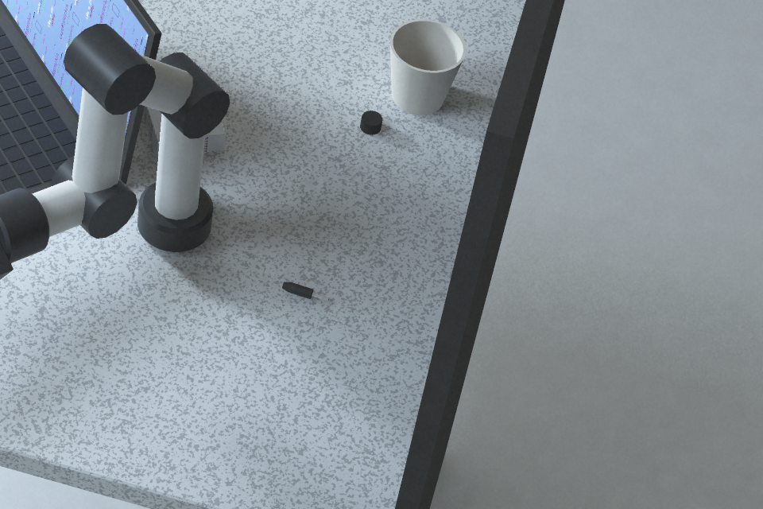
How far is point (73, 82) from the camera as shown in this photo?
2240 mm

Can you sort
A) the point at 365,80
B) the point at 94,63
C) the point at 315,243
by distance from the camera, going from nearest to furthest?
the point at 94,63, the point at 315,243, the point at 365,80

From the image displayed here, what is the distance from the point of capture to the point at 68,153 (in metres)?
2.221

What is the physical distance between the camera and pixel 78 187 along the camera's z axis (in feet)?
6.619

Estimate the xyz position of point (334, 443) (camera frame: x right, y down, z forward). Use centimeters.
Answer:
(-4.4, 17.7, 204.2)

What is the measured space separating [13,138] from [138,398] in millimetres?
343

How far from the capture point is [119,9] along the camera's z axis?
2116 millimetres

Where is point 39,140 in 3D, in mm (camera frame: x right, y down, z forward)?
(-350, -117, 2227)

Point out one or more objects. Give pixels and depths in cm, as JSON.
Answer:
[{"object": "cap", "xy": [371, 122], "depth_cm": 230.5}]

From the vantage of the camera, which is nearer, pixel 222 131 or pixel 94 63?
pixel 94 63

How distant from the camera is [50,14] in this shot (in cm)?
224.9

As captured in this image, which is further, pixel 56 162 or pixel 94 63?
pixel 56 162

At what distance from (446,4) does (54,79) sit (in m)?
0.466

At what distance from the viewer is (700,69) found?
151.00 inches

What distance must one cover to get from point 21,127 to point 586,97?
1685 millimetres

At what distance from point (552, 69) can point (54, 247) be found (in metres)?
1.774

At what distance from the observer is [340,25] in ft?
7.931

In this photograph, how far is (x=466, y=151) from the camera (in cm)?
231.6
